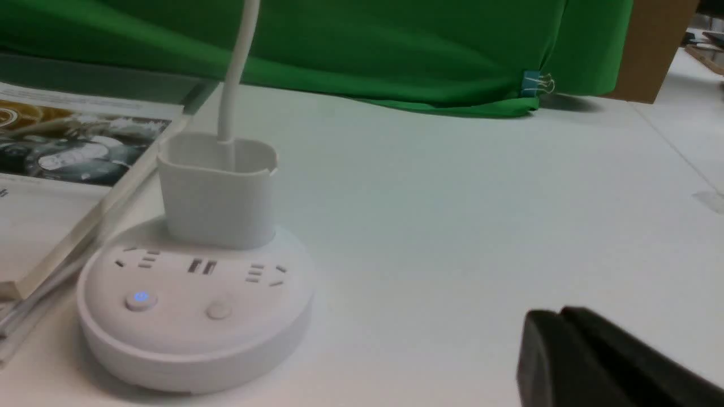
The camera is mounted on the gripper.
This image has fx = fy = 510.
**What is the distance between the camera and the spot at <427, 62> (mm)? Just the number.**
606

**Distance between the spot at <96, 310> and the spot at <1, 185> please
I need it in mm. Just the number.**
138

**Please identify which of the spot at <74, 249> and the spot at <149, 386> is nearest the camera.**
spot at <149, 386>

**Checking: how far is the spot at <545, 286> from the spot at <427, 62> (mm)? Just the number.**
333

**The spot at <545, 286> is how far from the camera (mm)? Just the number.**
373

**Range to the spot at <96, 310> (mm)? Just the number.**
272

